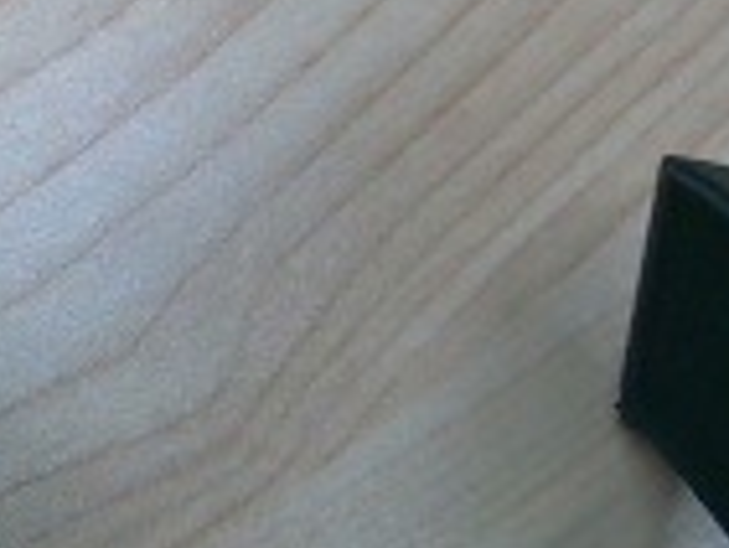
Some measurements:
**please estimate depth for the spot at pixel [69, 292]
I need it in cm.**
10.4 cm from the camera.

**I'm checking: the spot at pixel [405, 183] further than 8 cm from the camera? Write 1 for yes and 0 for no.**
1

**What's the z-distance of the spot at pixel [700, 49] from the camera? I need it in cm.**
About 12.8 cm.

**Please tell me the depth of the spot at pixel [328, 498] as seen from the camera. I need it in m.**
I'd say 0.101 m.

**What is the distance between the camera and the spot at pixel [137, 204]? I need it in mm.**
Looks like 109 mm.

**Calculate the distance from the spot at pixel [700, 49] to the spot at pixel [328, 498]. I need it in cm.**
Approximately 6.5 cm.

